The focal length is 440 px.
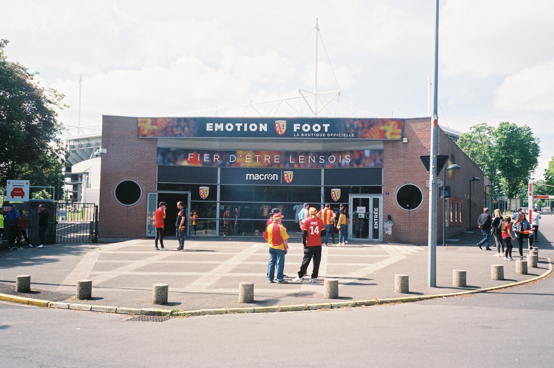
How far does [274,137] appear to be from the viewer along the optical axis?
72.7 ft

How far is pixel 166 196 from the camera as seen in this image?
22.9m

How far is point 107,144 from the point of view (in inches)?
878

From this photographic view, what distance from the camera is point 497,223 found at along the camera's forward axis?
1777 cm

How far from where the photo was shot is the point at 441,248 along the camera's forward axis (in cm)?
1999

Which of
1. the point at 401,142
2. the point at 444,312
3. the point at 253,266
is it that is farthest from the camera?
the point at 401,142

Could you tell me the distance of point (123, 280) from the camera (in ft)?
36.7

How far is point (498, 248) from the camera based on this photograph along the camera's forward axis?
1691cm

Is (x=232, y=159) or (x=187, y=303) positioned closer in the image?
(x=187, y=303)

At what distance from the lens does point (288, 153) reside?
77.0 ft

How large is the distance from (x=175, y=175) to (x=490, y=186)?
5593 cm

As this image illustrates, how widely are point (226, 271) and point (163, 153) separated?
12.0m

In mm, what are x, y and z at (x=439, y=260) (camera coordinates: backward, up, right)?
(-15442, -2665, 5695)

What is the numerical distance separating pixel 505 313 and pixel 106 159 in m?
19.6

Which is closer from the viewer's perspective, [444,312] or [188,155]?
[444,312]

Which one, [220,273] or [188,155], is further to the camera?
[188,155]

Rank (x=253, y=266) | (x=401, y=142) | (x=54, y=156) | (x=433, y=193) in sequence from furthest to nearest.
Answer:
(x=54, y=156) > (x=401, y=142) > (x=253, y=266) > (x=433, y=193)

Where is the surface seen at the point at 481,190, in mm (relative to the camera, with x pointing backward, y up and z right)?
(-46672, -698, 21650)

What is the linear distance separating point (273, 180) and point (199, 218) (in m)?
4.42

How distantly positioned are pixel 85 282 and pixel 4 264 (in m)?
6.50

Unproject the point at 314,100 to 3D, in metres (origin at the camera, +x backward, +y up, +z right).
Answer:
(-32.81, 6.21, 2.80)

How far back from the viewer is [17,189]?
68.0ft

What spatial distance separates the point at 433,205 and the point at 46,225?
15778 mm
